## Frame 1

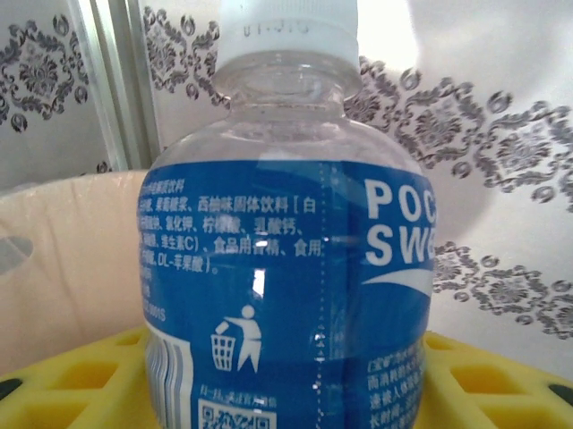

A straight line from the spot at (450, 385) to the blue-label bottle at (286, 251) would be 42 mm long.
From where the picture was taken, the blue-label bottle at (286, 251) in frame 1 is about 50 mm away.
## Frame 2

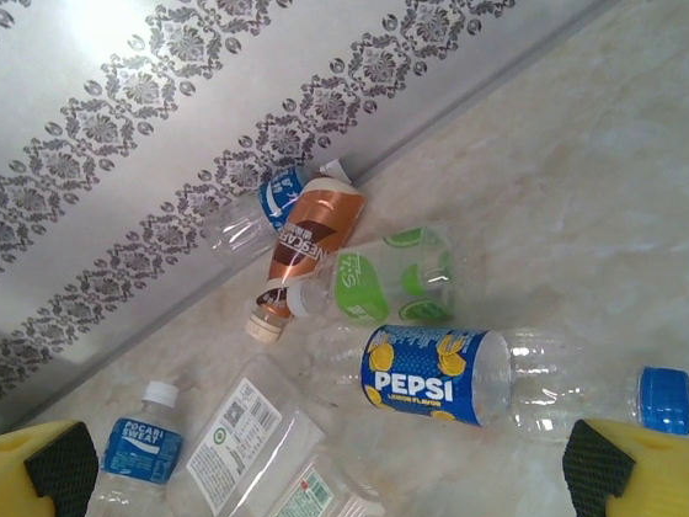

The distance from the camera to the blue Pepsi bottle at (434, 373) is 281 mm.
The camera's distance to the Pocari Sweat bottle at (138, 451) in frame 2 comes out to 423 mm.
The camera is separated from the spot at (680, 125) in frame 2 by 332 mm.
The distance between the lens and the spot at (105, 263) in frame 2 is 567 mm.
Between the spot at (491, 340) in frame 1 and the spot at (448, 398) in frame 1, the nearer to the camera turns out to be the spot at (448, 398) in frame 1.
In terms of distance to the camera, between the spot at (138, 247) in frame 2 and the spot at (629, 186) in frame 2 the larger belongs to the spot at (138, 247) in frame 2.
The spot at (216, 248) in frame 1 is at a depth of 51 mm.
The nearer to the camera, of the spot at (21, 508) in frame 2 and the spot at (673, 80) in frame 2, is the spot at (21, 508) in frame 2.
